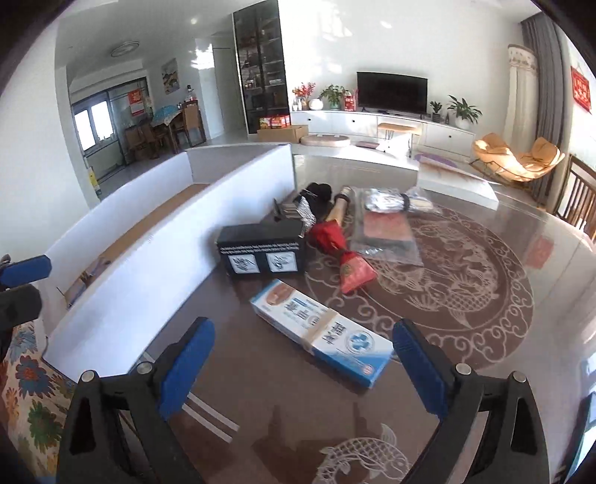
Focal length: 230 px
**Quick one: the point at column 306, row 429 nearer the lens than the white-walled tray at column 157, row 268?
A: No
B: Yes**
B

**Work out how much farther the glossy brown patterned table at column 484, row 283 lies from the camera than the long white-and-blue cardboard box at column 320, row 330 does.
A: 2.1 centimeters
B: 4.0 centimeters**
B

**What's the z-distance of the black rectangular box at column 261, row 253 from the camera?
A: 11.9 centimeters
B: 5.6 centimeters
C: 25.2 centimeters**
C

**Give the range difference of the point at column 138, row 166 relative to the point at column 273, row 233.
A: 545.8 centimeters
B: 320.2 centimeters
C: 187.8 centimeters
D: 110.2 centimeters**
B

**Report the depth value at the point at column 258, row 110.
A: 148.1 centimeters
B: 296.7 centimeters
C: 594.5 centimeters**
B

